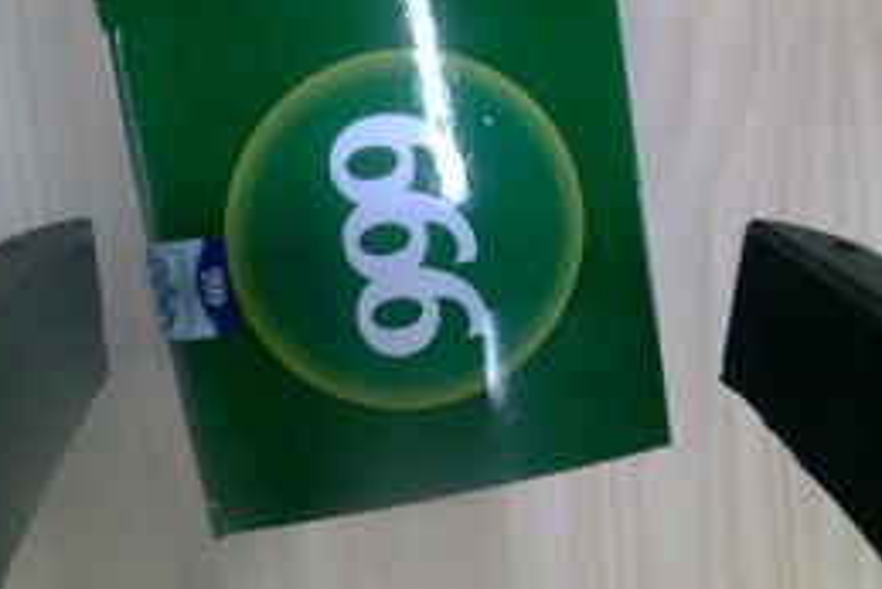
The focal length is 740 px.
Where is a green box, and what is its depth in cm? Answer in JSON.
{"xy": [379, 110], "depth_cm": 10.9}
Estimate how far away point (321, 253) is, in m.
0.112
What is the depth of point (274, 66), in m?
0.108
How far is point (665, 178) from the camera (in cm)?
19.2
